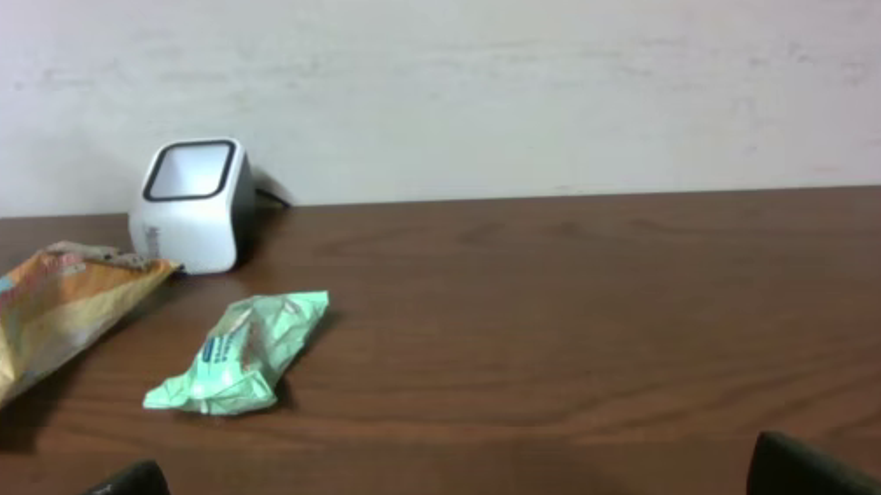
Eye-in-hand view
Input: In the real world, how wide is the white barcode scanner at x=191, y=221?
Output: About 101 millimeters.
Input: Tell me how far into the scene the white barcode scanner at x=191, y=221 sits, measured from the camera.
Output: Around 470 millimeters.
